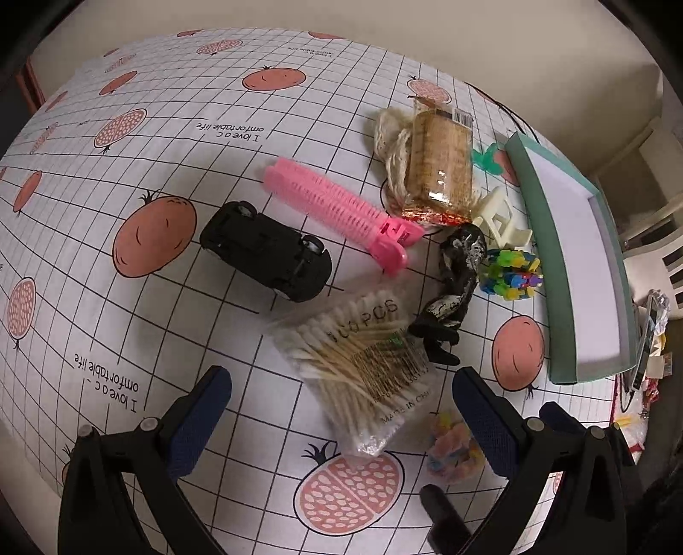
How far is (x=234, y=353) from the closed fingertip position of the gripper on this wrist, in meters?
0.059

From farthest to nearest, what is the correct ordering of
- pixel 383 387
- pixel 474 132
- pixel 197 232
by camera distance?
pixel 474 132
pixel 197 232
pixel 383 387

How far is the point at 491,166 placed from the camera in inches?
8.50

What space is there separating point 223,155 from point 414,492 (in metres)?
0.277

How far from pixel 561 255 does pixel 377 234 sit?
180mm

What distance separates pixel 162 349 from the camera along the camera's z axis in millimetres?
126

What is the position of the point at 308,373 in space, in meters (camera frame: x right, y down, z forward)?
(-0.016, 0.039, 0.122)

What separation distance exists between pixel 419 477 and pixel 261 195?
0.702 ft

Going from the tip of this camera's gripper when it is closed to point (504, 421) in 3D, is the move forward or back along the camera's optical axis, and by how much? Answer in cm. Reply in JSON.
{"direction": "back", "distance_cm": 6.6}

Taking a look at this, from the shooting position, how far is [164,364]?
0.124 metres

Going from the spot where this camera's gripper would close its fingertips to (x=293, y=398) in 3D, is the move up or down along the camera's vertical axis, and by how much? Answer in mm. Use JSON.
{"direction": "down", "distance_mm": 23}

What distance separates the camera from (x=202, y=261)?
14.5 cm

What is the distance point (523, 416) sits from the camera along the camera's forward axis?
0.156m

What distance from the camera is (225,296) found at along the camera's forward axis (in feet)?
0.468

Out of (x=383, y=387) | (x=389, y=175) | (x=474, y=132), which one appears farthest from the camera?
(x=474, y=132)

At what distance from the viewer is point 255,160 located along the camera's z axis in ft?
0.566

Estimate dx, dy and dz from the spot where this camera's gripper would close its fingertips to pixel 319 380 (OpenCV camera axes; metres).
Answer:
(-0.010, 0.007, -0.009)

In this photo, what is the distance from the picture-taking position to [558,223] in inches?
8.89

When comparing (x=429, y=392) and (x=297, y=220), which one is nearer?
(x=429, y=392)

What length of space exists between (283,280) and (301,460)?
0.329 ft

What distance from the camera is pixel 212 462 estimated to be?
0.373 feet

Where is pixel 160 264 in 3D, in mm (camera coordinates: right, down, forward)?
(-115, -18, 139)

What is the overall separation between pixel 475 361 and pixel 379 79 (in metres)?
0.323

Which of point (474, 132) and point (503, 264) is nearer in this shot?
point (503, 264)

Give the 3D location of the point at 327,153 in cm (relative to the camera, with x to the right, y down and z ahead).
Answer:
(-1.0, -11.0, 18.6)

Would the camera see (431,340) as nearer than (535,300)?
Yes

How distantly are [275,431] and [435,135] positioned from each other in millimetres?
207
